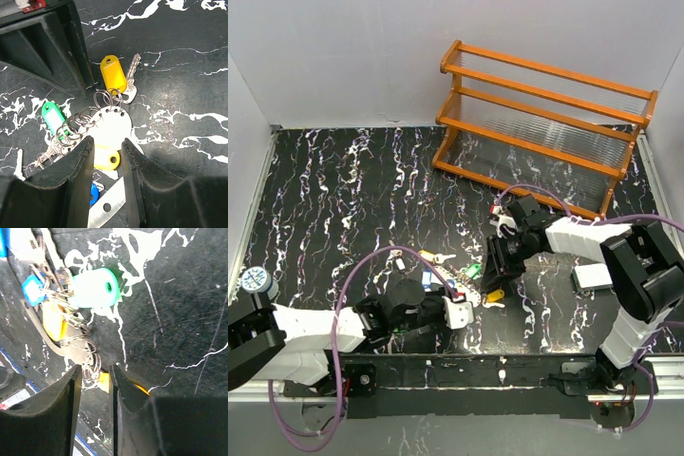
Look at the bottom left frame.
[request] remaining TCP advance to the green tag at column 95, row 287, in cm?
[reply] 2.4 centimeters
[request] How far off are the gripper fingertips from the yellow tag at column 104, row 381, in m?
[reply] 0.038 meters
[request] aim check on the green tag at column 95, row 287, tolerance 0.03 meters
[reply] nope
